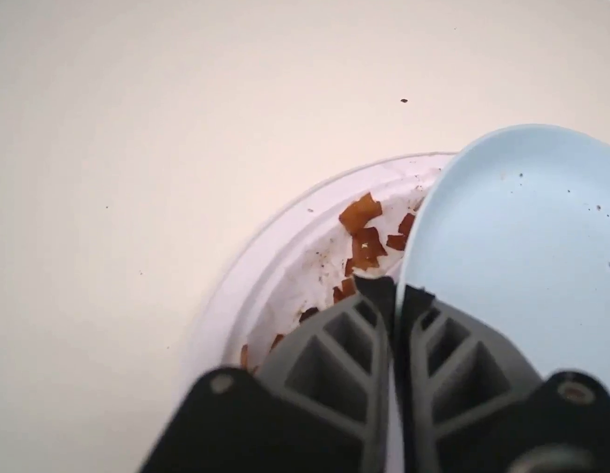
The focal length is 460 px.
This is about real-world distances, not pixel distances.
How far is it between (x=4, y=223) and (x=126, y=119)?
88mm

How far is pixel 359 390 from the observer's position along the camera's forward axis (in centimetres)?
8.7

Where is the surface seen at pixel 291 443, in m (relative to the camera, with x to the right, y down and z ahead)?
(-0.002, 0.031, 0.071)

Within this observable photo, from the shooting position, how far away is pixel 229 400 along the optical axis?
0.267 ft

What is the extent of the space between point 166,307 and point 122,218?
0.181 feet

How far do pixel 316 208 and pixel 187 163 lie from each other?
0.09 m

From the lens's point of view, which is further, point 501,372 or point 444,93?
point 444,93

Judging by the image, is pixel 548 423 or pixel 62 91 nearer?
pixel 548 423

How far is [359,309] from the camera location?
11.3cm

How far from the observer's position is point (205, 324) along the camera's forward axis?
187mm

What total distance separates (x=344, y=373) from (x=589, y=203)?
14.3 cm

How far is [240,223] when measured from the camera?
0.775 feet

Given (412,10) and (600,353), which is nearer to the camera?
(600,353)

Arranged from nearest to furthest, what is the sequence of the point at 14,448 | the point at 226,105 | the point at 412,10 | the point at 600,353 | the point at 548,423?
the point at 548,423
the point at 600,353
the point at 14,448
the point at 226,105
the point at 412,10

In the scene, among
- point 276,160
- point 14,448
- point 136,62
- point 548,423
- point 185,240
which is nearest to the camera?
point 548,423

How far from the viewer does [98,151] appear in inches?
10.22

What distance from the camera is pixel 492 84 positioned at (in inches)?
12.30

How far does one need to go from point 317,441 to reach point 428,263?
8.5cm

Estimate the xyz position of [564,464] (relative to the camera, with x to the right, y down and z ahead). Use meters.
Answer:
(0.035, 0.033, 0.058)

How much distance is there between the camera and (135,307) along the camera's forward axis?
0.689ft

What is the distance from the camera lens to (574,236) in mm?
167

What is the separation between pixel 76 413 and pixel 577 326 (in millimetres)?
193

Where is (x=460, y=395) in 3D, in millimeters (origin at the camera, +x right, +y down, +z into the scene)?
(30, 32, 87)
